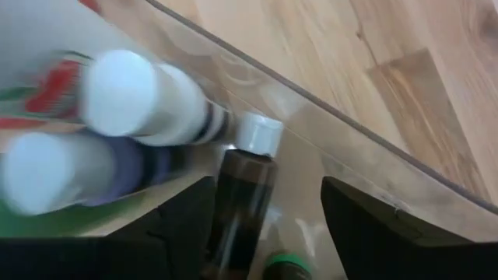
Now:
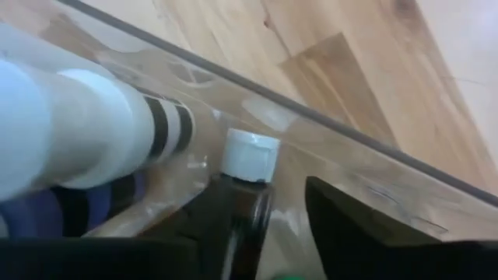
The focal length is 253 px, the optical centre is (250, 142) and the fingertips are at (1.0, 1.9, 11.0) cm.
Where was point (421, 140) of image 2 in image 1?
[493, 148]
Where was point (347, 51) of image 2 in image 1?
[431, 65]
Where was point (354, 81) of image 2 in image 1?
[434, 91]
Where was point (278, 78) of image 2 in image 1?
[363, 82]
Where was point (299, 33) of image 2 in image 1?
[387, 45]
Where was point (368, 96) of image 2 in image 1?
[446, 105]
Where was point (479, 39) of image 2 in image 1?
out of view
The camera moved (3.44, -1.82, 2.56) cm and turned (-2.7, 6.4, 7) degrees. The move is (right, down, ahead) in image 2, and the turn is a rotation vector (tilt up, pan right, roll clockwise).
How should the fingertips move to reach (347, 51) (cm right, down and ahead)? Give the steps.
In image 1: (431, 65)
Lens distortion: small
Without the rotation = (431, 65) rotated by (2.7, -6.4, -7) degrees = (383, 39)
Parallax in x = 383 - 347 = 36 px
Pixels from centre = 383 - 250 = 133 px
Depth = (focal length × move right - pixels from centre × move ahead) / parallax = (253 × 3.44 - 133 × 2.56) / 36 = (870.32 - 340.48) / 36 = 529.84 / 36 = 14.7 cm
Right of the camera = (x - centre x) × depth / focal length = (347 - 250) × 14.7 / 253 = 5.6 cm
Down from the camera = (y - centre y) × depth / focal length = (51 - 142) × 14.7 / 253 = -5.3 cm
Offset = (right, down, depth) - fingertips = (5.6, -5.3, 14.7) - (1.0, 1.9, 11.0) = (4.6, -7.2, 3.7) cm
Would the fingertips close on that exact spot? no
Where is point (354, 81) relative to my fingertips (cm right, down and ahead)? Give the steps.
In image 1: (434, 91)
Lens distortion: small
Without the rotation = (434, 91) rotated by (2.7, -6.4, -7) degrees = (388, 63)
Parallax in x = 388 - 354 = 34 px
Pixels from centre = 388 - 250 = 138 px
Depth = (focal length × move right - pixels from centre × move ahead) / parallax = (253 × 3.44 - 138 × 2.56) / 34 = (870.32 - 353.28) / 34 = 517.04 / 34 = 15.2 cm
Right of the camera = (x - centre x) × depth / focal length = (354 - 250) × 15.2 / 253 = 6.2 cm
Down from the camera = (y - centre y) × depth / focal length = (81 - 142) × 15.2 / 253 = -3.7 cm
Offset = (right, down, depth) - fingertips = (6.2, -3.7, 15.2) - (1.0, 1.9, 11.0) = (5.2, -5.6, 4.2) cm
Would the fingertips close on that exact spot? no
